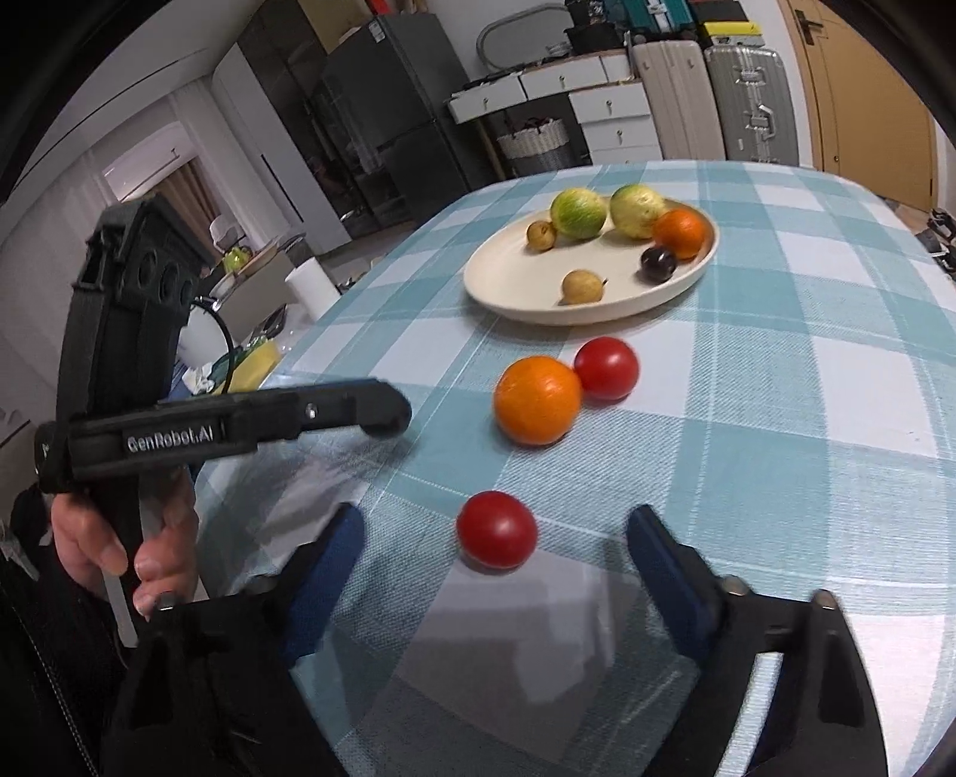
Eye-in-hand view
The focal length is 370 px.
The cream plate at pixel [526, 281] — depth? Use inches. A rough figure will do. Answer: 11in
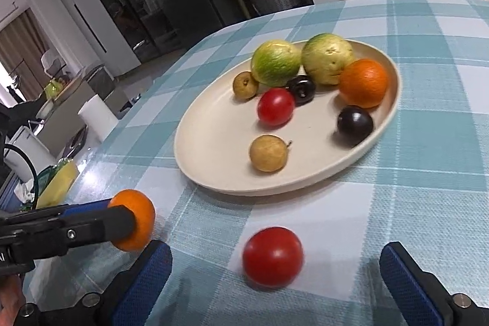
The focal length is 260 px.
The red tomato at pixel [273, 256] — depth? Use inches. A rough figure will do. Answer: 5in
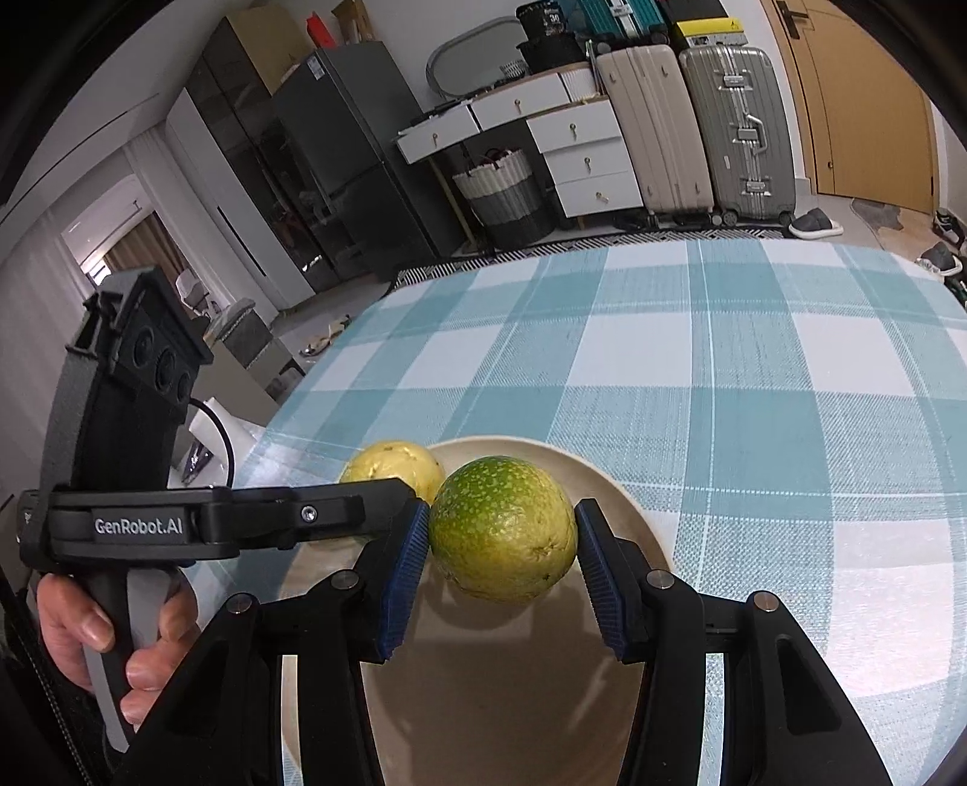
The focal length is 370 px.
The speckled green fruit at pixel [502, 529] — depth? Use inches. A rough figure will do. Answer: 4in
